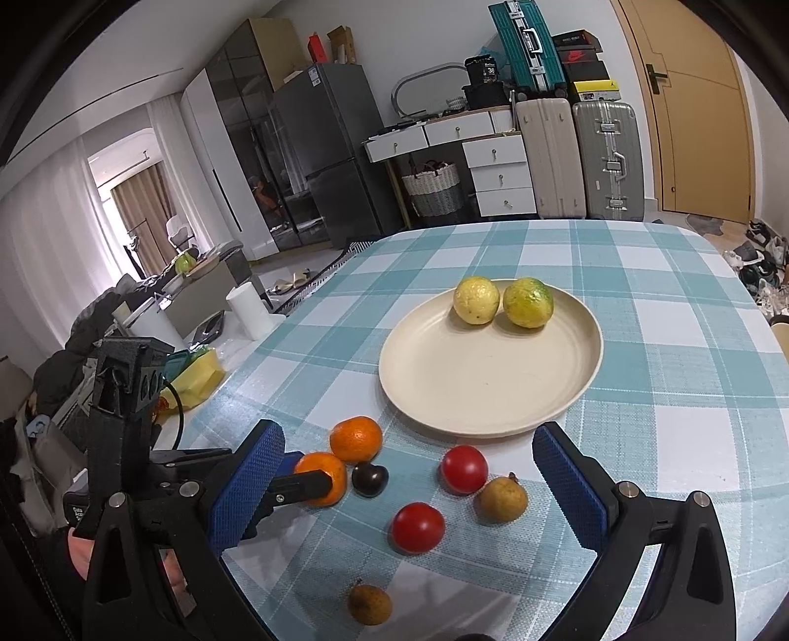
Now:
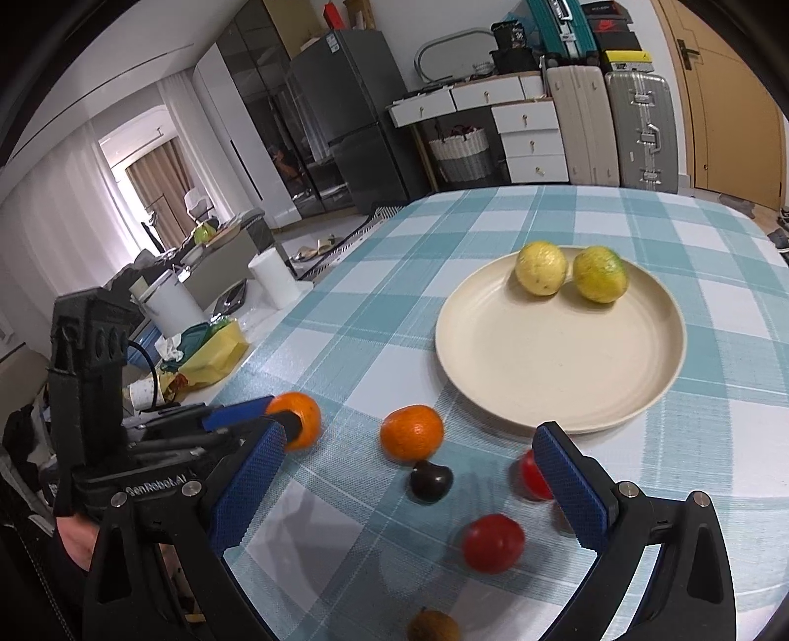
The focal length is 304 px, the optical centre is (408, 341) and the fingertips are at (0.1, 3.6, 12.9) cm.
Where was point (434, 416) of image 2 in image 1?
[373, 426]
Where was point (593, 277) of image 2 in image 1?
[518, 306]
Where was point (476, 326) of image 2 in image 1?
[417, 353]
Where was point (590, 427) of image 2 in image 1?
[505, 433]
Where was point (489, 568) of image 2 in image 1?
[414, 549]
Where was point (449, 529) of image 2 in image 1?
[385, 518]
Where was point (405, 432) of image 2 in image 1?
[347, 437]
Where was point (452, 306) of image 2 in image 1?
[396, 337]
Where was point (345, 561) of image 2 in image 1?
[301, 548]
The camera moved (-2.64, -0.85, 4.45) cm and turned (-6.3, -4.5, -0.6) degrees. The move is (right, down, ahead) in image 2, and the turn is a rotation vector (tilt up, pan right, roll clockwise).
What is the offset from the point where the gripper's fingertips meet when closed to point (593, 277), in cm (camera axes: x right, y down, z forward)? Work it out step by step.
Same point in image 1: (518, 306)
Lens distortion: too large to triangulate
Depth ≈ 20.6 cm
Right of the camera ≈ 14.8 cm
Down from the camera ≈ -5.1 cm
Offset = (right, down, depth) - fingertips = (14.8, -5.1, 20.6) - (0.1, 3.6, 12.9) = (14.7, -8.7, 7.7) cm
Would closing now pinch that exact spot? no
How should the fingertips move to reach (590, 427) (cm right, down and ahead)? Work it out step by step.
Same point in image 1: (505, 433)
Lens distortion: too large to triangulate
Depth ≈ 13.9 cm
Right of the camera ≈ 9.9 cm
Down from the camera ≈ 4.7 cm
Offset = (right, down, depth) - fingertips = (9.9, 4.7, 13.9) - (0.1, 3.6, 12.9) = (9.8, 1.1, 1.0) cm
Would closing now pinch that exact spot? no
